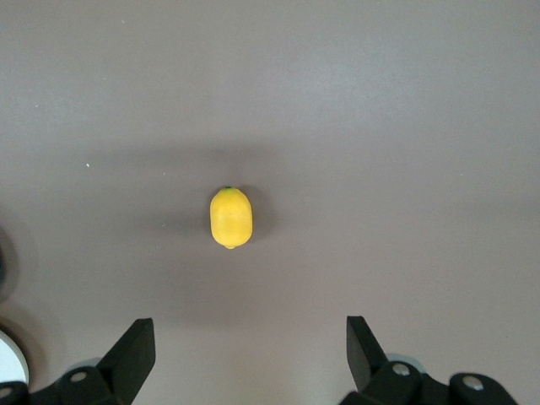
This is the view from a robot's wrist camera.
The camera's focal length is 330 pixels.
Operator: What depth would a depth sensor at the camera report for the point at (105, 43)? A rough figure will do. Write numbers in words.
Robot: four hundred forty-nine millimetres
Operator: What's the depth to the point at (142, 186)? A rough figure will do. Write numbers in words.
Robot: five hundred one millimetres
Operator: If you stretched a string from the point at (285, 24) straight to the point at (238, 243), how long would it be? A rough figure will do. Write numbers in words.
Robot: three hundred five millimetres
